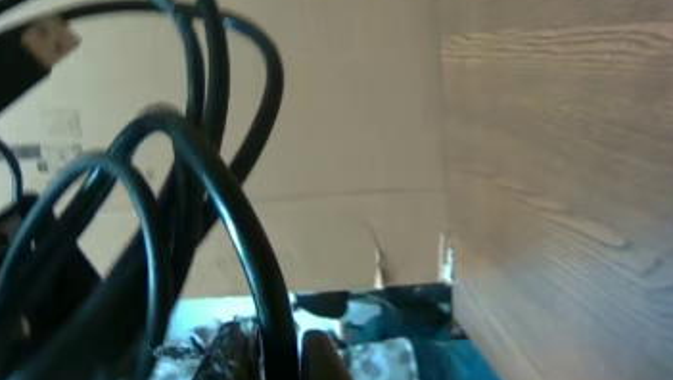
From the lens, the point at column 348, row 121 is about 90.5 centimetres away.
When the point at column 497, row 118 and the point at column 556, row 91 are compared by distance to the camera, the closer is the point at column 556, row 91.
The point at column 497, row 118 and the point at column 340, row 139 sit about 26.5 centimetres from each other.
The distance separating the point at column 426, row 240 and the point at column 66, row 98 is roughly 56.1 centimetres.
